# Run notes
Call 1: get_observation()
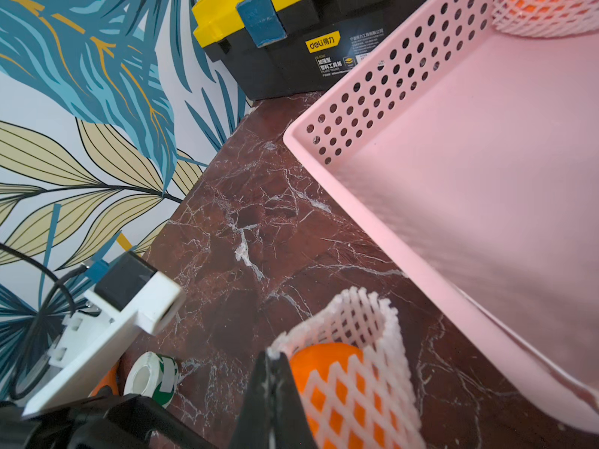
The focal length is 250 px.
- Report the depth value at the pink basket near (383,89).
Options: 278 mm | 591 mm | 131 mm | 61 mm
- 278 mm
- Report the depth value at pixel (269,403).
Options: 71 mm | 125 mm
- 71 mm
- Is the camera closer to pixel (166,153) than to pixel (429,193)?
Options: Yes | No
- No
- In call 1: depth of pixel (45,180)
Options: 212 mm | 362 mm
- 362 mm
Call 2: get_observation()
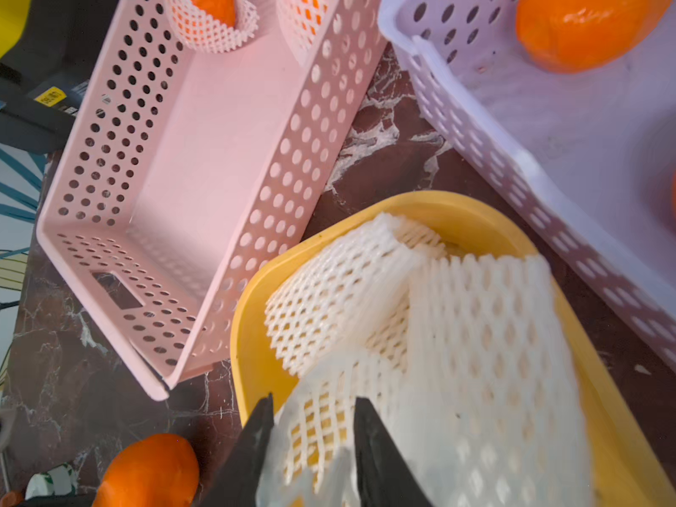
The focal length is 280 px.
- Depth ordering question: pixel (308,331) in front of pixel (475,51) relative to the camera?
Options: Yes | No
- Yes
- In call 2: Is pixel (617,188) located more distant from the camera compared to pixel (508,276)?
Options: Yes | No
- Yes
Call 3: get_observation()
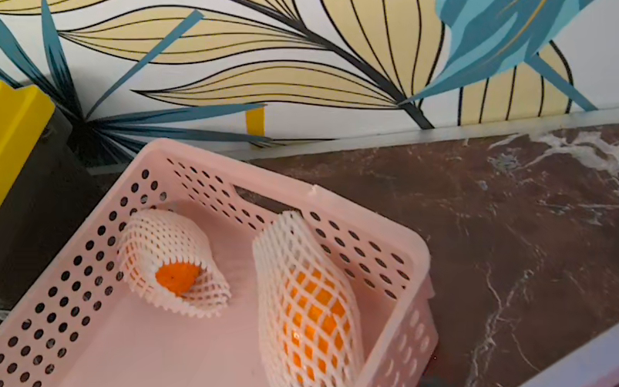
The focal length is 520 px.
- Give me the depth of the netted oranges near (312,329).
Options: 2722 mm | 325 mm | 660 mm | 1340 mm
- 325 mm
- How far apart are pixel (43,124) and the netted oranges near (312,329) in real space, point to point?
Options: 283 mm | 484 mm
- 283 mm
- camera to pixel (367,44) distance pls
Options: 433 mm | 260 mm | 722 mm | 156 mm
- 433 mm
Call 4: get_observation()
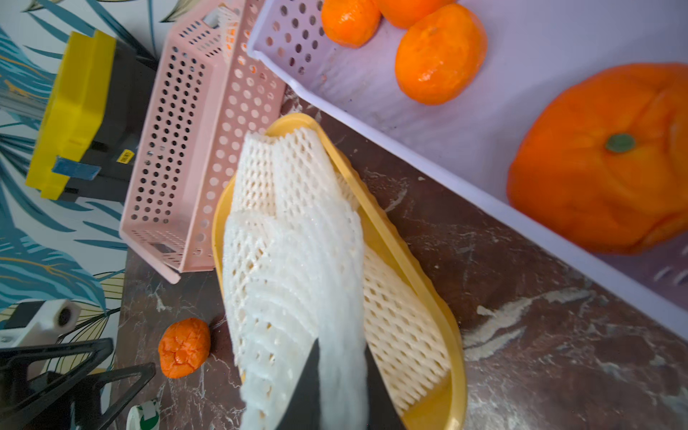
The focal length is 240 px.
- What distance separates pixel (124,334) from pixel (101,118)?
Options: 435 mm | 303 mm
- 435 mm
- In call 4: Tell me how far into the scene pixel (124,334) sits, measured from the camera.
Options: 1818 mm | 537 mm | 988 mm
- 537 mm
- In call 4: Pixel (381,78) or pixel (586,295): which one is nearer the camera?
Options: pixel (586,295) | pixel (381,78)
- pixel (586,295)
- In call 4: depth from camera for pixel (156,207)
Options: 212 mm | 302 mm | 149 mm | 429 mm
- 429 mm
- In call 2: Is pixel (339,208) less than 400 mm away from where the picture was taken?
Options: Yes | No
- Yes
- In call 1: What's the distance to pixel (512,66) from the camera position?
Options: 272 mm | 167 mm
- 272 mm
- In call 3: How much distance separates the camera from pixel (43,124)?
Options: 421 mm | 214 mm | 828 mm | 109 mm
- 421 mm
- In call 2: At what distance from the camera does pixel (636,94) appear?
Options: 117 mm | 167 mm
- 167 mm
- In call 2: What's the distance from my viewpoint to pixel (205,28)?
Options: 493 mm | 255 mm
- 255 mm
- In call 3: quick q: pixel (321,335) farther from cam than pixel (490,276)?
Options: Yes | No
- No
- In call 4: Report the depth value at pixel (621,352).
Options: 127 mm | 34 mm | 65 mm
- 127 mm
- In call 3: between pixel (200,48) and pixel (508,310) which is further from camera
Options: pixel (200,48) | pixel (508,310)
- pixel (200,48)
